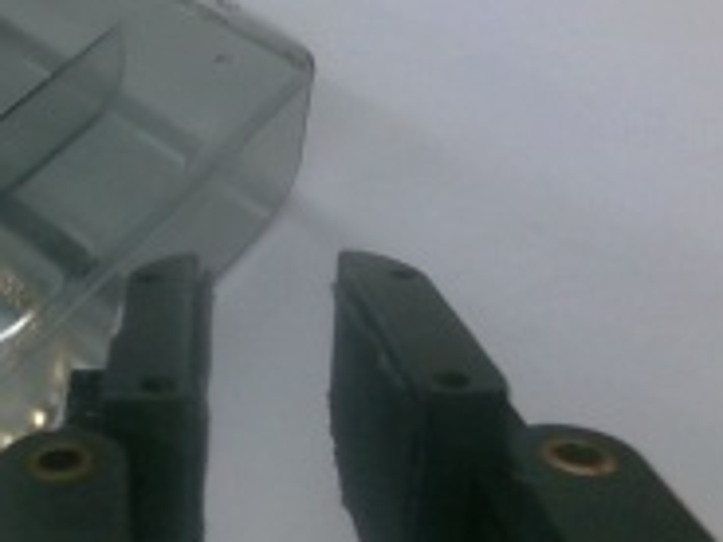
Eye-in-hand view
1. What's the distance between pixel column 245, row 29 and pixel column 261, row 304? Report lengths in millimetres. Reply in plain English.
The Euclidean distance from pixel column 245, row 29 to pixel column 261, row 304 measures 66 mm.
2. What's the distance between pixel column 363, row 135 and pixel column 489, row 178? Report lengths in millimetres. Reply in plain English.
The Euclidean distance from pixel column 363, row 135 to pixel column 489, row 178 measures 36 mm.
3. What's the distance between pixel column 304, row 17 and pixel column 328, row 485? Report lengths in millimetres. Reply in plain English.
The Euclidean distance from pixel column 304, row 17 to pixel column 328, row 485 measures 150 mm.
